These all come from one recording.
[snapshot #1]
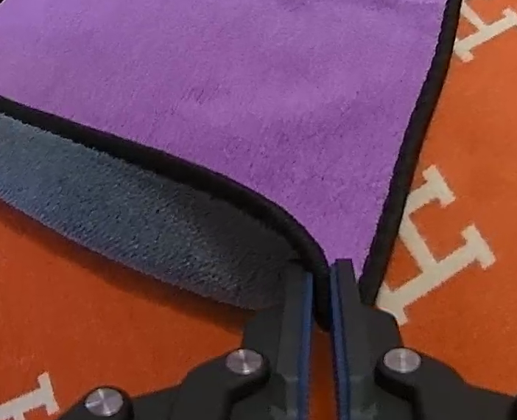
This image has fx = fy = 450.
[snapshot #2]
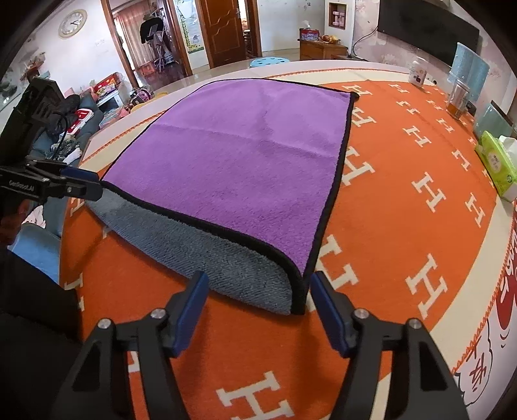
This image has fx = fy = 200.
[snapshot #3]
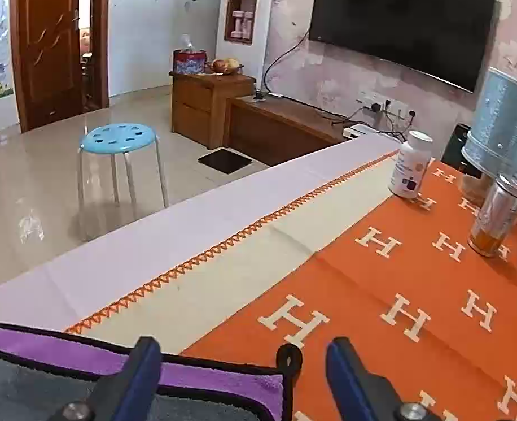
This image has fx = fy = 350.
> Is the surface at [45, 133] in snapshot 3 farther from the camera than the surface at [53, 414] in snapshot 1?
Yes.
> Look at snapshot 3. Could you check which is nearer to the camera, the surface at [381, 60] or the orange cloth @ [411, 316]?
The orange cloth @ [411, 316].
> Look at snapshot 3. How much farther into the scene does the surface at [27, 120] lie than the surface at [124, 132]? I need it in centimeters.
121cm.
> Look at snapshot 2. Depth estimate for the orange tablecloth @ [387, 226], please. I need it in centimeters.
15cm.
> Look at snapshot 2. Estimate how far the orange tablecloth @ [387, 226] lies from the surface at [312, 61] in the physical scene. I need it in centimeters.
49cm.
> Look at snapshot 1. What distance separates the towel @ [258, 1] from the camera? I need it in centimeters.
21cm.
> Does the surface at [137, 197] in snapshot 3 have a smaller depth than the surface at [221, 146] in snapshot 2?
No.
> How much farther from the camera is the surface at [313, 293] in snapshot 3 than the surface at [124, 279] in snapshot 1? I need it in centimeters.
15cm.
